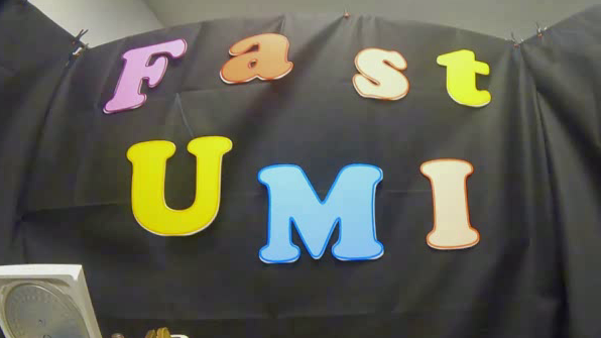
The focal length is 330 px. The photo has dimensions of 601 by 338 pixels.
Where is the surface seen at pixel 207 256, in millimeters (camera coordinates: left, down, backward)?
(260, 250, -831)

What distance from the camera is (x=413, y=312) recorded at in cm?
75.9

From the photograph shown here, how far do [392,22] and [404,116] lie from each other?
0.508 meters

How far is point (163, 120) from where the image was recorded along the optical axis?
36.94 inches

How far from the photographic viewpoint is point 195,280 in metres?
0.809

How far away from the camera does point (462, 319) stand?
72.6 centimetres

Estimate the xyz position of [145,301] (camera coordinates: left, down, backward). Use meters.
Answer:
(0.462, 0.374, -0.783)

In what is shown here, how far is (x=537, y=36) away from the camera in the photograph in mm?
1011

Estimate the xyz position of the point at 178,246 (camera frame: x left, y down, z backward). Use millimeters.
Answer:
(341, 216, -833)

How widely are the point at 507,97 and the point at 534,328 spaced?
2.916 ft

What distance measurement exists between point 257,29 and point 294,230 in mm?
812

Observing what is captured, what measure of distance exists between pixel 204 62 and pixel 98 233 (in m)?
0.669

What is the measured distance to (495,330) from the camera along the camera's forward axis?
0.693m

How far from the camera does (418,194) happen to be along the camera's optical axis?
876mm

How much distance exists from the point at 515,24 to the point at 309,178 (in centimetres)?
138.1

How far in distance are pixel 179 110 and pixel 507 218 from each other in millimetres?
1052

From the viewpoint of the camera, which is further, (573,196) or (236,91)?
(236,91)

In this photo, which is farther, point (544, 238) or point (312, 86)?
point (312, 86)

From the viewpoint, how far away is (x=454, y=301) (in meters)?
0.752

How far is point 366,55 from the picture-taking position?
3.464 ft
